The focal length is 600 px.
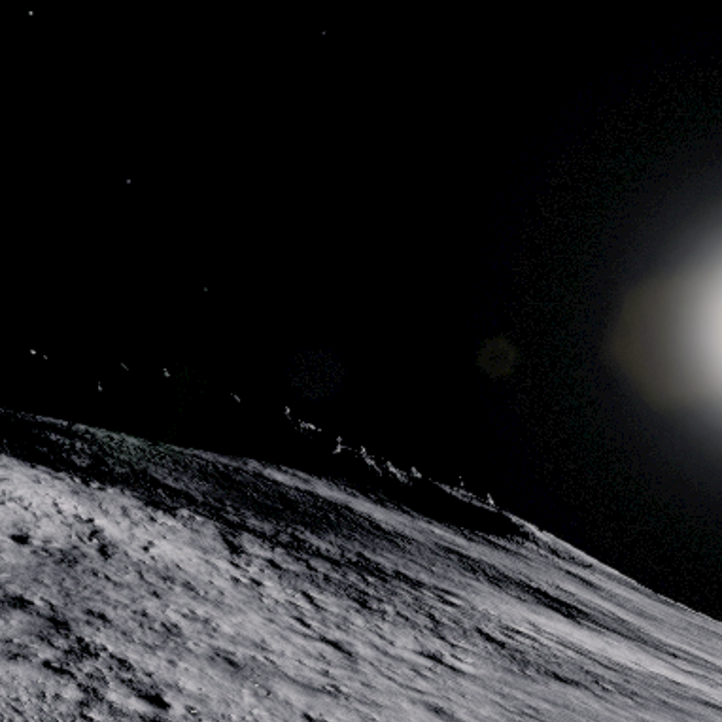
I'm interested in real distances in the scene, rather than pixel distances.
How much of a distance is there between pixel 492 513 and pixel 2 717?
7311 centimetres

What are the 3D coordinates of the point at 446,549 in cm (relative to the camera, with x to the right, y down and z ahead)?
(655, 1421, 4385)

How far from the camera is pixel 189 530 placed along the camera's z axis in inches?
975

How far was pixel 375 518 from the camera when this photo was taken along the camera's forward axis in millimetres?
45926

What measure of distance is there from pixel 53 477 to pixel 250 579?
13570 millimetres

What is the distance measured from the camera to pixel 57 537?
17.3 metres

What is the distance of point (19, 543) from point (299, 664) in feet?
27.6

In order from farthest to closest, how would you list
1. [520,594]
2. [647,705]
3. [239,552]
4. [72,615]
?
[520,594], [239,552], [647,705], [72,615]

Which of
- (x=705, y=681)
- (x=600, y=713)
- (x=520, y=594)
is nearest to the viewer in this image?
(x=600, y=713)

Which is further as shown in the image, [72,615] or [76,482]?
[76,482]

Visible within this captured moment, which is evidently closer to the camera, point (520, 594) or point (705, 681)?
point (705, 681)

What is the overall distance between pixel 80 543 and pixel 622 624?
35.9m

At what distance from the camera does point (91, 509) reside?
22992 mm

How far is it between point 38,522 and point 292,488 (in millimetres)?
29348

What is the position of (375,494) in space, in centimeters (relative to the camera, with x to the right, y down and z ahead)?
(185, 1453, 6344)

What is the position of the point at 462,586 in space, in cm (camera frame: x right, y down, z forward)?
(562, 1248, 3210)

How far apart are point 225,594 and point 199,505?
17.1 metres

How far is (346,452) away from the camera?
75.4 metres

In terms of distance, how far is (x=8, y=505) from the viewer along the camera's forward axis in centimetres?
1921

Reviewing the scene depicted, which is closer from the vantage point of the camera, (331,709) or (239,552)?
(331,709)

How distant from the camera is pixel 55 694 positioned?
23.4ft

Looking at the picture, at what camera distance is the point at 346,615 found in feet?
58.6

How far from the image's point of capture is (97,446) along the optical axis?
3969 cm
